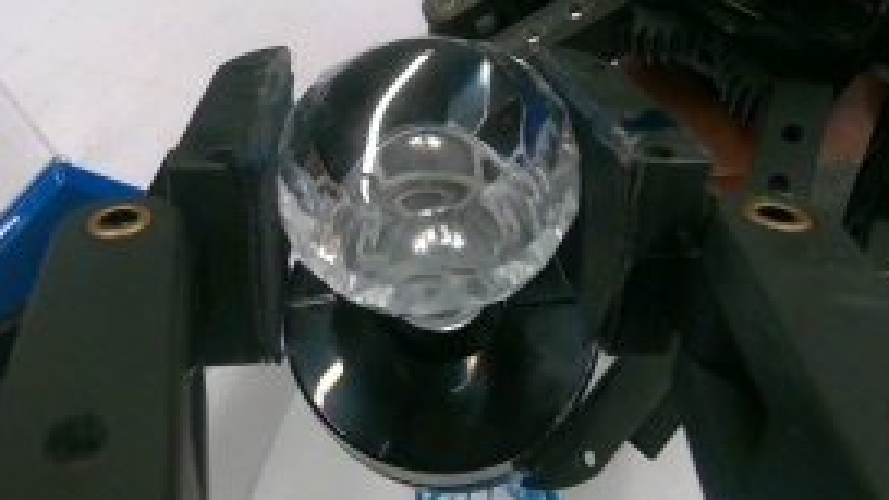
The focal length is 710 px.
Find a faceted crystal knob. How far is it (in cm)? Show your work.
Pixel: (426, 145)
Edges: (322, 280), (530, 72)
Size in the image = √((530 - 322)² + (280 - 72)²) = 294 px
Actual size ≈ 3.7 cm
Depth = focal length × actual size / size in the image = 710 × 3.7 / 294 = 8.9 cm
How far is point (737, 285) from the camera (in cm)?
7.2
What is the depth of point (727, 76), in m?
0.142
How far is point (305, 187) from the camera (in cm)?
8.8
